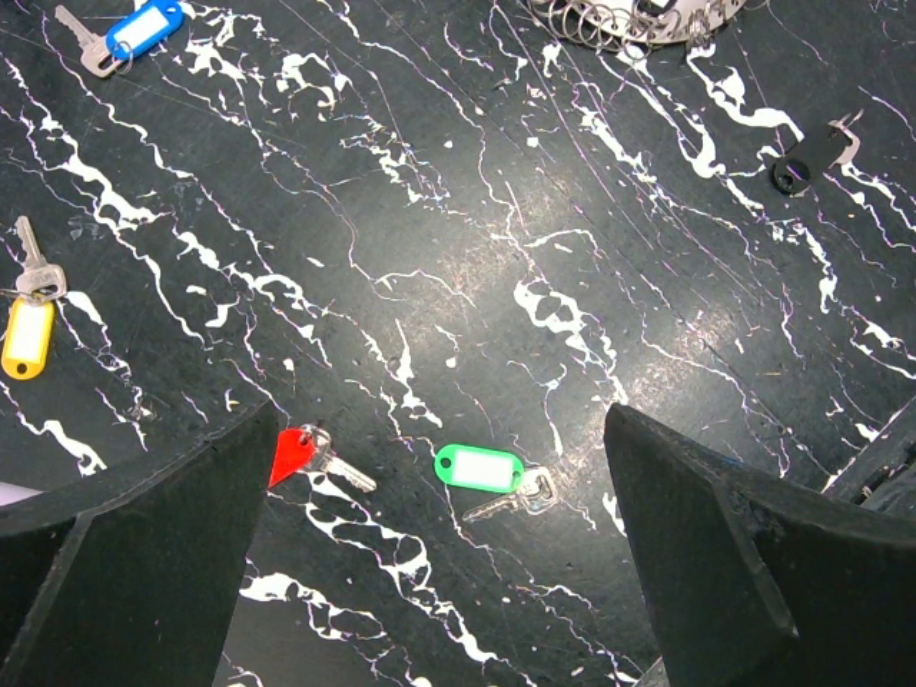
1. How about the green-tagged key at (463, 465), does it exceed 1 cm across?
Yes
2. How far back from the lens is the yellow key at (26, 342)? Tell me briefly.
The camera is 31.0 cm from the yellow key at (26, 342).
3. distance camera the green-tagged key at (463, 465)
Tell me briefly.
The depth is 30.6 cm.
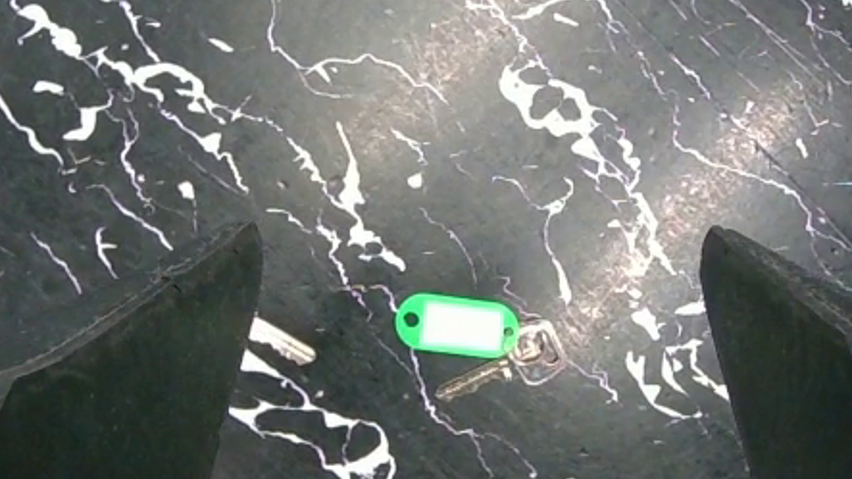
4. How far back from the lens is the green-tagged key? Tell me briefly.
The camera is 29.9 cm from the green-tagged key.
